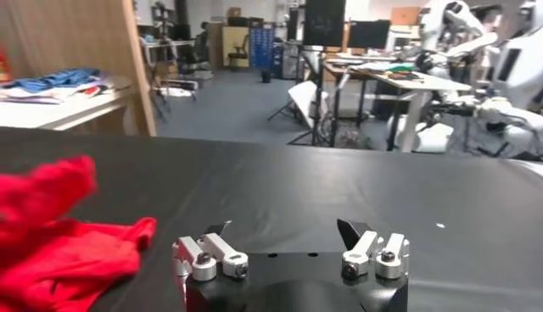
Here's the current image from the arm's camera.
Can you tell how far the point at 187,178 is from the camera in centimeters? Roughly is fine.
about 47 cm
I'd like to know which is nearer the camera: the point at 275,93 or the point at 41,187.
the point at 41,187
Which one is closer to the lens, the point at 105,193 or the point at 39,286, in this image?
the point at 39,286
Which is closest to the camera between the point at 444,130 and the point at 189,202?
the point at 189,202
